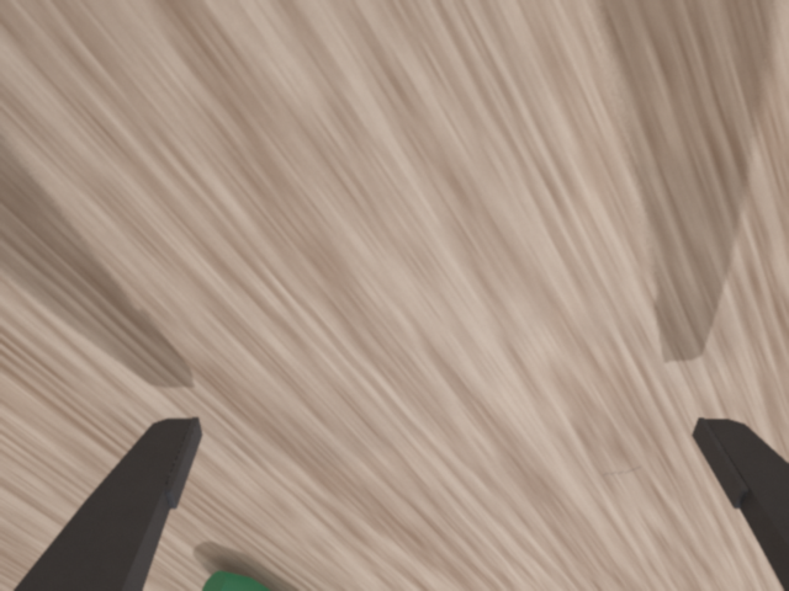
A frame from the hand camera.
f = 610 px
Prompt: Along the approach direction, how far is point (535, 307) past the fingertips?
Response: 0.008 m more.

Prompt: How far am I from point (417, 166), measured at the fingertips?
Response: The fingertips are 0.042 m from point (417, 166).

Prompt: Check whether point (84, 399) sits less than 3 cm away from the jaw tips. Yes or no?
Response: No

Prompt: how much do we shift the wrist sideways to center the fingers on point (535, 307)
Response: About 0.014 m right, I think.

